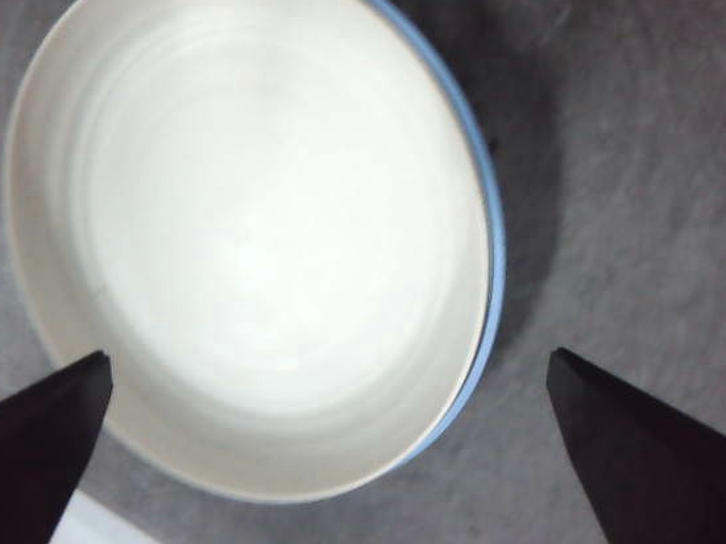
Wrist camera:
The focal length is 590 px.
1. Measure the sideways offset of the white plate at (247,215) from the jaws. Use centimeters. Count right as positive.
-3.5
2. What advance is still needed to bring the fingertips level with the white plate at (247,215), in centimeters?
13.0
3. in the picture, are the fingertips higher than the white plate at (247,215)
no
